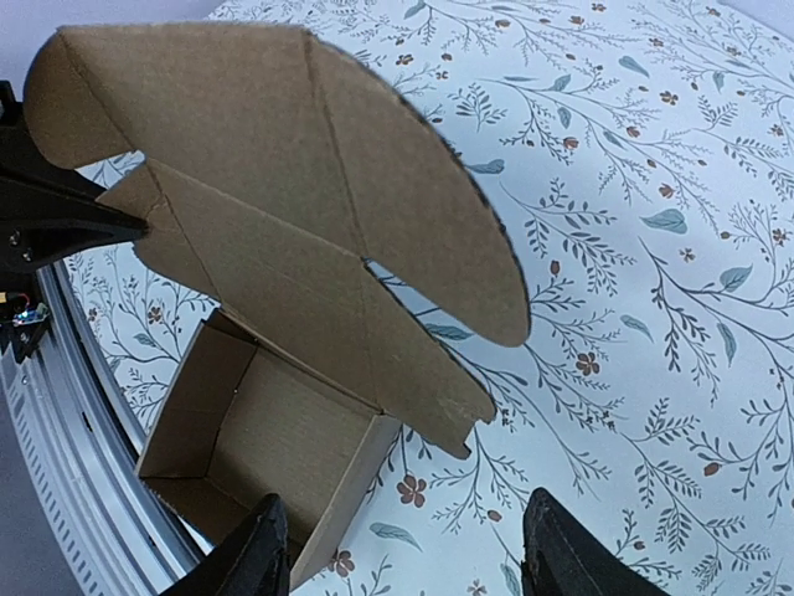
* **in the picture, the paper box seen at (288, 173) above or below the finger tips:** above
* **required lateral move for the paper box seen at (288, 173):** left
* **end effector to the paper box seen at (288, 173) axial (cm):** 2.5
